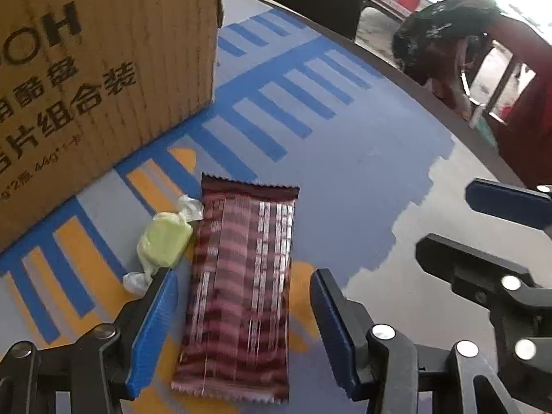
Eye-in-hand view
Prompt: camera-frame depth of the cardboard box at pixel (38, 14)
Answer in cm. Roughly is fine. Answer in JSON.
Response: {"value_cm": 6}

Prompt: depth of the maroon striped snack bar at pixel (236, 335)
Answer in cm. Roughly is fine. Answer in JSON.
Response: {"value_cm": 11}

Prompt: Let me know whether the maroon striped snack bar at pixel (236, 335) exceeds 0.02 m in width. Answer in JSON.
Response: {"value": true}

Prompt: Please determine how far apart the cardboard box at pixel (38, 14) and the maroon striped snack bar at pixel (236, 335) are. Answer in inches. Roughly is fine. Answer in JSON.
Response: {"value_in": 5}

